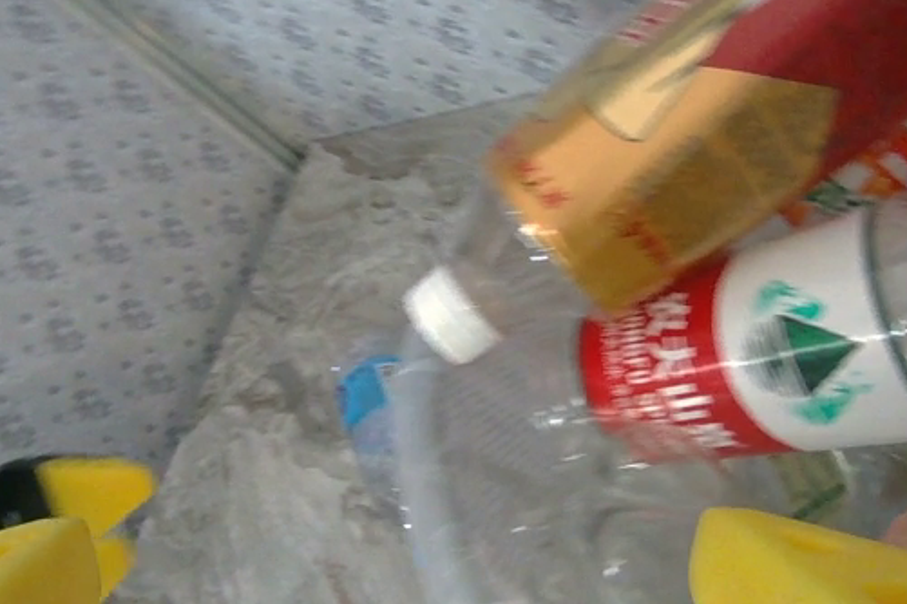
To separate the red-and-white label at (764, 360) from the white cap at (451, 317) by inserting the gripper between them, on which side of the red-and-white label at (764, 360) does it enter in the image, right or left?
left
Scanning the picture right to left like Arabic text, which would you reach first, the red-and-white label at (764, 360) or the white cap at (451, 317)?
the red-and-white label
